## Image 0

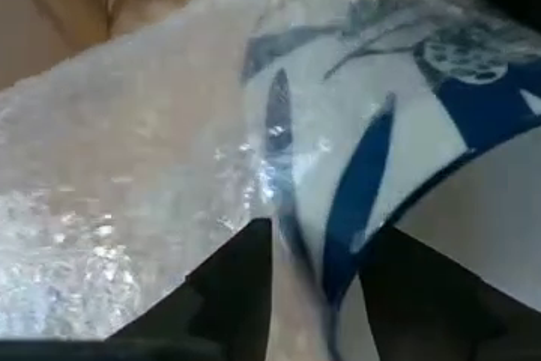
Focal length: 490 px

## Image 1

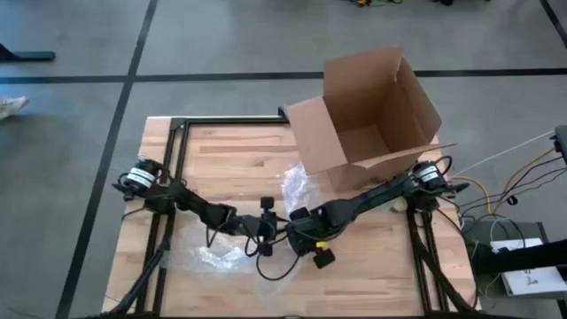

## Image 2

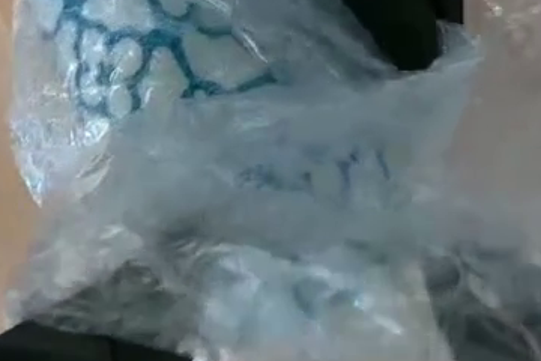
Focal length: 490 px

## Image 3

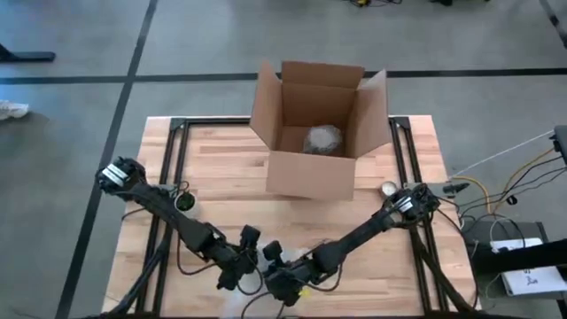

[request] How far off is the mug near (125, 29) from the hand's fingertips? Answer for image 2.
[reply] Distance from the claw tips to the mug near (125, 29) is estimated at 6.0 centimetres.
